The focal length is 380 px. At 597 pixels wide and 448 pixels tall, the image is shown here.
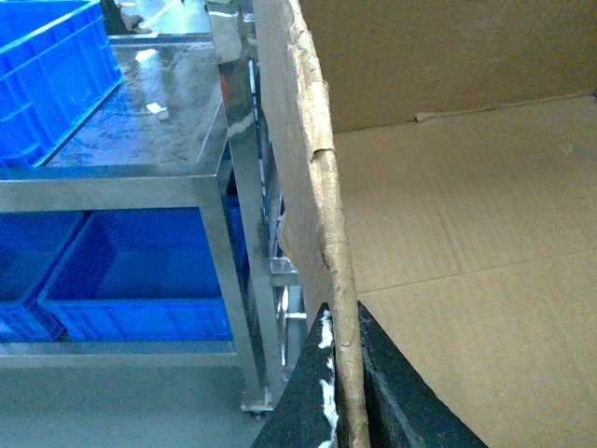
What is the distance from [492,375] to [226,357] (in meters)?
0.75

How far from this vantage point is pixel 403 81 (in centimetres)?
30.1

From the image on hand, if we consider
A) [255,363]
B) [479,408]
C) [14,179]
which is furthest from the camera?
[255,363]

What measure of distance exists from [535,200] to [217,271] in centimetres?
53.1

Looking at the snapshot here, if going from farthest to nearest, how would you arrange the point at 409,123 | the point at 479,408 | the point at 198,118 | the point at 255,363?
the point at 255,363, the point at 198,118, the point at 409,123, the point at 479,408

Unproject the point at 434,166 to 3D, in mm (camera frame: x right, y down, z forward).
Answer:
(110, -58, 328)

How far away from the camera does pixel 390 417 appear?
0.219 feet

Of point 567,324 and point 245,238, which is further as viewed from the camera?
point 245,238

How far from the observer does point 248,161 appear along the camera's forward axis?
1.769ft

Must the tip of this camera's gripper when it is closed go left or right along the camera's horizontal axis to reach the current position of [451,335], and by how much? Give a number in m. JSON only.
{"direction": "right", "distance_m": 0.091}

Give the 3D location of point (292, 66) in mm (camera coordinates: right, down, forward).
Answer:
(-4, -50, 113)

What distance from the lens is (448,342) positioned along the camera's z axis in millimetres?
259

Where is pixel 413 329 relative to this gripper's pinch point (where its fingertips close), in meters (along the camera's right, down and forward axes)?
(0.066, 0.045, 0.162)

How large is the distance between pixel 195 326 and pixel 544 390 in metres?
0.77

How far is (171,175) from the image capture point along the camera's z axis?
56.1 cm

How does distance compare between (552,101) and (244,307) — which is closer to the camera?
(552,101)

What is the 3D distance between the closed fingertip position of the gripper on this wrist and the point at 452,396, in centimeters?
18.8

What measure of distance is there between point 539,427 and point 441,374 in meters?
0.07

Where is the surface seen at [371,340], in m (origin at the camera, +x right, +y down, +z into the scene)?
(0.013, 0.022, 0.078)

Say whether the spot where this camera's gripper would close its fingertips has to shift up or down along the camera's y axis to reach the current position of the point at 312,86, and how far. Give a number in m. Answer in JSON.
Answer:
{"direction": "up", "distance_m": 0.062}

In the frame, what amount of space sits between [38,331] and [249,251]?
2.051 ft

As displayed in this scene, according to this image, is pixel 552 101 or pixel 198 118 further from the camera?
pixel 198 118

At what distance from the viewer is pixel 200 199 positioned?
23.01 inches

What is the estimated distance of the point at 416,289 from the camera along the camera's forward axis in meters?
0.28

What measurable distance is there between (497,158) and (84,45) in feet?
2.60

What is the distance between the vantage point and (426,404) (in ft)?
0.21

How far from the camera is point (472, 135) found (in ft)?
1.12
